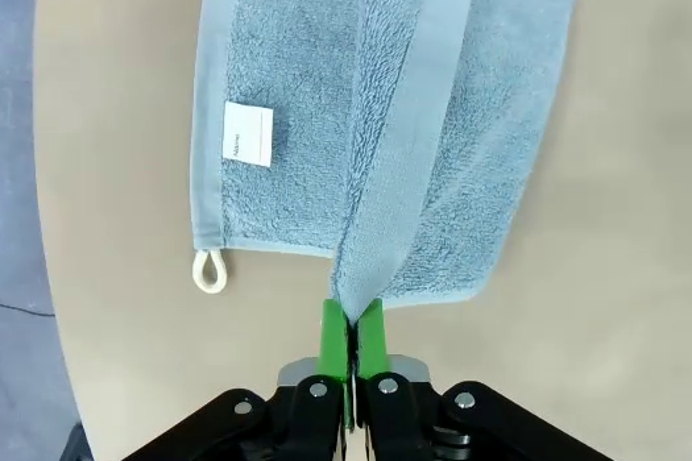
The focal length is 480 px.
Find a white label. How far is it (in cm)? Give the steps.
Position in the image: (247, 133)
Edge pixels: (246, 163), (248, 105)
Span in pixels = sqrt((248 - 246)**2 + (163 - 105)**2) = 58 px
Physical span ~ 3.2 cm
Depth = focal length * physical span / span in pixels = 480 * 3.2 / 58 = 26.5 cm
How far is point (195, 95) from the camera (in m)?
0.251
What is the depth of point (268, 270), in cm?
28.7
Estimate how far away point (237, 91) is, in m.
0.250
